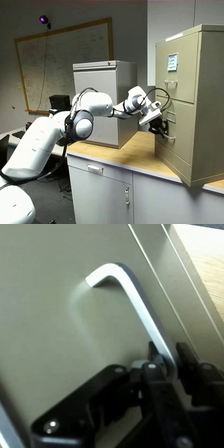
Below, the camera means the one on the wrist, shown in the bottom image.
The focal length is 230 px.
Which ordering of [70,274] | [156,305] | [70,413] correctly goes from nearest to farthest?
[70,413], [70,274], [156,305]

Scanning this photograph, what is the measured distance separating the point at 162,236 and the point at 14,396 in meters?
0.257

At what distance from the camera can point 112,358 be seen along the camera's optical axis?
0.532 feet

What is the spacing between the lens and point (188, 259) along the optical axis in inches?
12.59

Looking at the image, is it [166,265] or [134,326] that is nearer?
[134,326]

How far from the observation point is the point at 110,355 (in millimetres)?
162

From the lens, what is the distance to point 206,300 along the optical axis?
31.3cm

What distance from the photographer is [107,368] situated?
0.405ft

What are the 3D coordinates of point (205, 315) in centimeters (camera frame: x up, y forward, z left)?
(2.8, 29.4, -12.3)

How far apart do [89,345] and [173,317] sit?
0.383 ft

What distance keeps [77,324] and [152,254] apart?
0.480 feet

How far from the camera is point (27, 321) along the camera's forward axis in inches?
5.18

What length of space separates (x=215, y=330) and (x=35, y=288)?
0.245m

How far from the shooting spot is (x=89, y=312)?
0.162 m

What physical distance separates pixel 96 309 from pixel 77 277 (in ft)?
0.087

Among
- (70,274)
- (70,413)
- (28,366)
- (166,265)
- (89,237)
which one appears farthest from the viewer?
(166,265)

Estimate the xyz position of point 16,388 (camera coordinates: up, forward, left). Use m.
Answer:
(-0.027, 0.118, 0.048)

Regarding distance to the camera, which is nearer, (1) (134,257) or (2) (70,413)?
(2) (70,413)

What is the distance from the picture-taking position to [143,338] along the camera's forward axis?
19.0cm

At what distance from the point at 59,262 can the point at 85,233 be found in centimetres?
4.4

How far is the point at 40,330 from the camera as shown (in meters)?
0.135

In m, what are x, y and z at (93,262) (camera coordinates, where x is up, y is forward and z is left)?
(0.058, 0.180, 0.014)

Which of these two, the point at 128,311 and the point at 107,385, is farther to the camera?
the point at 128,311
